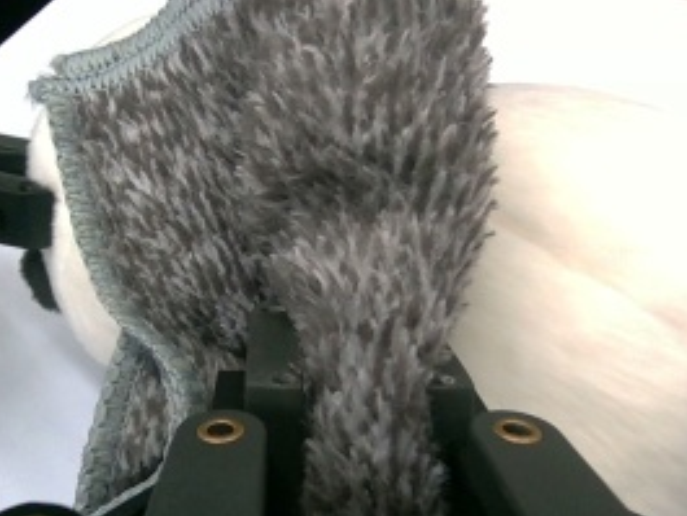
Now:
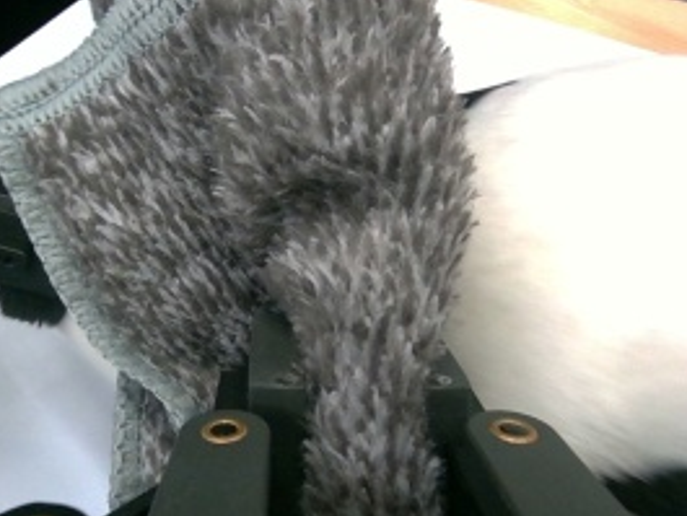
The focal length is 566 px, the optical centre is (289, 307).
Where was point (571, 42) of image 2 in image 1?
out of view
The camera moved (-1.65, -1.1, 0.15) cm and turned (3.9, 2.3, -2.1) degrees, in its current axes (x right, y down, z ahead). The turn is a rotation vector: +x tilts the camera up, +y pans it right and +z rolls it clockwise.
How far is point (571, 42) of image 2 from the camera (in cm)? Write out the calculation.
In image 1: out of view, so can't triangulate
Estimated depth ≈ 30.4 cm
